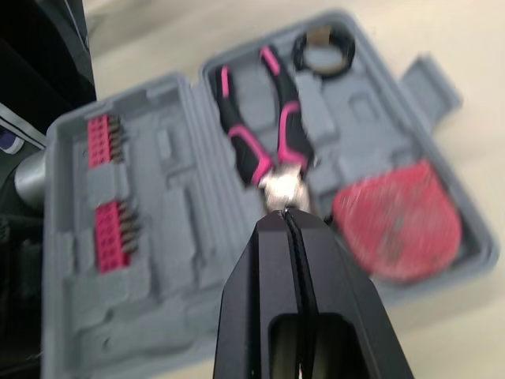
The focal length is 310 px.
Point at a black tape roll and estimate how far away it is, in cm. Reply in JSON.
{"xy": [325, 35], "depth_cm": 23.0}
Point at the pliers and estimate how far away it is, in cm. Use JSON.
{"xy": [282, 185], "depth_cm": 18.5}
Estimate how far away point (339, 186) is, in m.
0.186
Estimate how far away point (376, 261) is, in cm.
15.6
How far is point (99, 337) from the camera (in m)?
0.181
